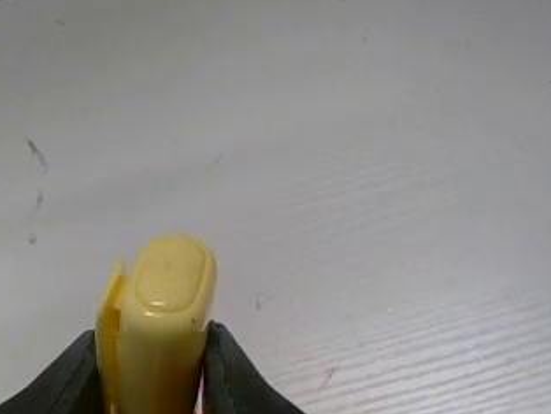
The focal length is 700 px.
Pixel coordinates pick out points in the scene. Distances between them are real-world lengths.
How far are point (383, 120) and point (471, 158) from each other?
0.041 meters

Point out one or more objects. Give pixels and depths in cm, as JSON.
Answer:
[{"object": "pale yellow pen", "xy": [162, 306], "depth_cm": 10.9}]

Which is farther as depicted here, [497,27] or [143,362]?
[497,27]

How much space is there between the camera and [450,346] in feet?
0.868

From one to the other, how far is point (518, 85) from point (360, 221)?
90mm

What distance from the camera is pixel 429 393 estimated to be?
258 millimetres

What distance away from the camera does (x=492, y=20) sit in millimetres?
329

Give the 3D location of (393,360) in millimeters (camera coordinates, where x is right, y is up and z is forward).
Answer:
(44, -58, 266)

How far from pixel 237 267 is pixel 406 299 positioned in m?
0.070

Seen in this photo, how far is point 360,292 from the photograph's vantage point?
28.1 cm

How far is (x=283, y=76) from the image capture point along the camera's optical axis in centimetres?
33.6

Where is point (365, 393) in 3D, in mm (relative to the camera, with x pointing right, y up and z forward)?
(33, -70, 262)

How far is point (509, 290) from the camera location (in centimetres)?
27.1

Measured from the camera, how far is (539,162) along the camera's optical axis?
0.293 m

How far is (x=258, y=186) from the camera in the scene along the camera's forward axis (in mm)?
311

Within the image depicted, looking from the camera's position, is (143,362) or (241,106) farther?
(241,106)

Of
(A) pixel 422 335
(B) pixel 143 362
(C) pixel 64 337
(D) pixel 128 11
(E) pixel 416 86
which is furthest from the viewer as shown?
(D) pixel 128 11

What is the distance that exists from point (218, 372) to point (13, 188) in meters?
0.259
